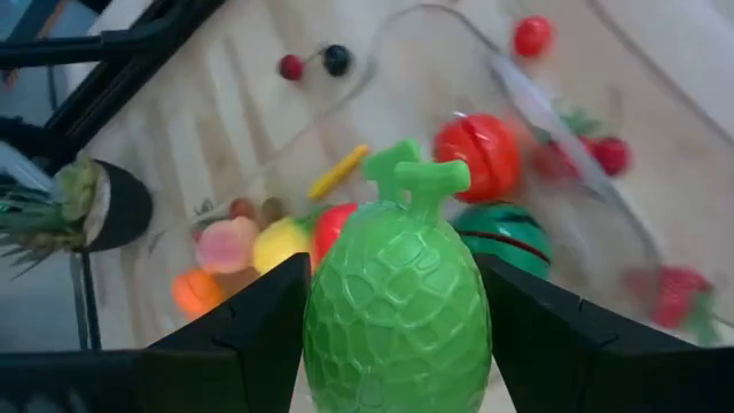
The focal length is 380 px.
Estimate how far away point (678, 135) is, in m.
0.207
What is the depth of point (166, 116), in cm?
44.7
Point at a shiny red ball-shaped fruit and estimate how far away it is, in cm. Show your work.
Location: (533, 30)
Edge pixels: (514, 37), (554, 37)
Size in the image = 554 - 514 = 40 px
True size ≈ 2.4 cm
Distance = focal length · true size / size in the image = 380 · 2.4 / 40 = 22.8 cm
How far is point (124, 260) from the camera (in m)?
0.445
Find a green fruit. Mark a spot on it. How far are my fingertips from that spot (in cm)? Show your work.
Where the fingertips would meet: pixel (402, 268), depth ≈ 10.9 cm
Green fruit: pixel (398, 328), depth ≈ 7.4 cm
Ahead = object depth - fingertip depth = 7.4 - 10.9 = -3.5 cm
Right of the fingertips ≈ -0.4 cm
Down from the fingertips ≈ 0.6 cm
Distance = √(ahead² + right² + down²) = √((-3.5)² + (-0.4)² + 0.6²) = 3.6 cm
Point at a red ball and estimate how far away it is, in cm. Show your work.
Location: (613, 154)
Edge pixels: (603, 139), (624, 170)
Size in the image = √((624 - 603)² + (170 - 139)²) = 37 px
True size ≈ 2.1 cm
Distance = focal length · true size / size in the image = 380 · 2.1 / 37 = 21.6 cm
